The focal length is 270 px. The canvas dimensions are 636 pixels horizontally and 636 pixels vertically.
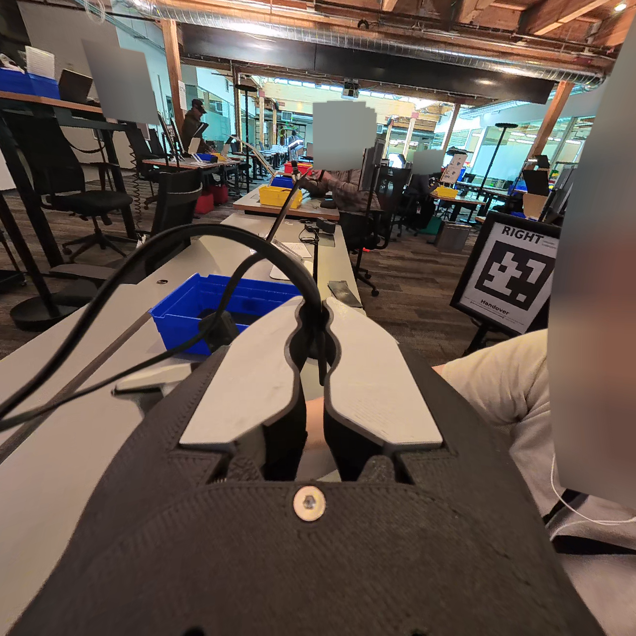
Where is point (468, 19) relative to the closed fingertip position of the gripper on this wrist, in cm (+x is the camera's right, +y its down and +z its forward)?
(232.4, -459.3, 396.3)

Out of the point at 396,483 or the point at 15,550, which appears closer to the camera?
the point at 396,483

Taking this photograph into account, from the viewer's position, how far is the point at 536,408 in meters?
0.35

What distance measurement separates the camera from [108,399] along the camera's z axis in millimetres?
461

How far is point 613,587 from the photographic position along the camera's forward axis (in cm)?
26.2

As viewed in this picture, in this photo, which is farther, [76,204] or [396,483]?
[76,204]

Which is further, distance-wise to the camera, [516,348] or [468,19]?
[468,19]

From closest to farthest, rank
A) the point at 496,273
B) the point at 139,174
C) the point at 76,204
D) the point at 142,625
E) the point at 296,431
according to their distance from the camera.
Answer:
the point at 142,625, the point at 296,431, the point at 496,273, the point at 76,204, the point at 139,174

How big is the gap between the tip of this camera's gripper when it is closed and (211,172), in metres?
5.70

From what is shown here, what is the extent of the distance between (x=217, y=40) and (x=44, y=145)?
4.59 meters

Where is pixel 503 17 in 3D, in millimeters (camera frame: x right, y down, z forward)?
(3137, -5082, 4516)

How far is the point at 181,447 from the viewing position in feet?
0.20

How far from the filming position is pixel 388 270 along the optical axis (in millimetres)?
3119

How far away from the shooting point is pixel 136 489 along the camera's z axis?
5.5 centimetres

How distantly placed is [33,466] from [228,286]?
1.393ft

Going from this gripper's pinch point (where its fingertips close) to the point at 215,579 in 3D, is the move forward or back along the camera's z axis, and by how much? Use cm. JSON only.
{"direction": "back", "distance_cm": 10.3}

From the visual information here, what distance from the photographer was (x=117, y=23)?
4.85 meters

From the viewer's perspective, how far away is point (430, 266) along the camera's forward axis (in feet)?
11.28

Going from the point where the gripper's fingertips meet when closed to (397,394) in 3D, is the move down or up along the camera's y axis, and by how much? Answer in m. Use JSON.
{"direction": "down", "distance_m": 0.030}

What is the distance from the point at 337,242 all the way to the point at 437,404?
154.5 centimetres

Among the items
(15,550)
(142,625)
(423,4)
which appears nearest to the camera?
(142,625)

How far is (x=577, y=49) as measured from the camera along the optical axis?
440.5cm

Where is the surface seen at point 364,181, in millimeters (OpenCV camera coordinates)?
(313, -911, 1780)

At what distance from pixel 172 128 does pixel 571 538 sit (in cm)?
502.5

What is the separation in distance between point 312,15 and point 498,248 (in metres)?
6.02

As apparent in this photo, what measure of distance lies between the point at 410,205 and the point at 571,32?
385.6 centimetres

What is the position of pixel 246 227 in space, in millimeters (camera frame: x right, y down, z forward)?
(-430, -550, 1615)
